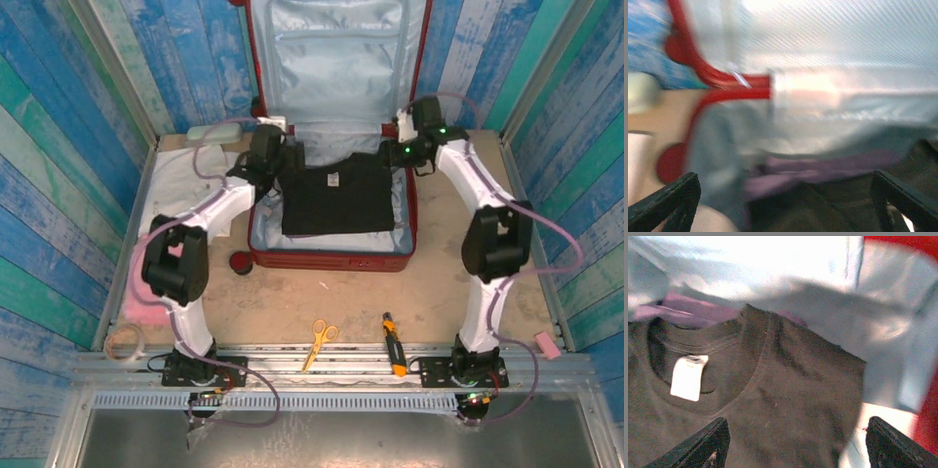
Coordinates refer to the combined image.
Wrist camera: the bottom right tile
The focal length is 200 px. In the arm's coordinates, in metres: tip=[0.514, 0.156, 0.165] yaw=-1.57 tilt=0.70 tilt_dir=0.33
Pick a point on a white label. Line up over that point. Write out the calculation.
White label: pixel (689, 378)
Going straight down, the gripper lands at: (821, 413)
Gap right in the image ≈ -0.133 m
Gap up in the image ≈ 0.031 m
Image right, in the arm's axes = (cos(yaw), sin(yaw)) = (cos(-1.57), sin(-1.57)) = (0.001, -1.000)
Image up, in the arm's axes = (-sin(yaw), cos(yaw)) = (1.000, 0.001)
Move = gap right × image right + gap up × image up = -0.133 × (0.001, -1.000) + 0.031 × (1.000, 0.001) = (0.031, 0.133) m
Goal = tip + move = (0.514, 0.156) + (0.031, 0.133) = (0.545, 0.289) m
Length of the move = √(0.031² + 0.133²) = 0.137 m
Already lined up (within 0.02 m)? 0.137 ≥ 0.02, so no
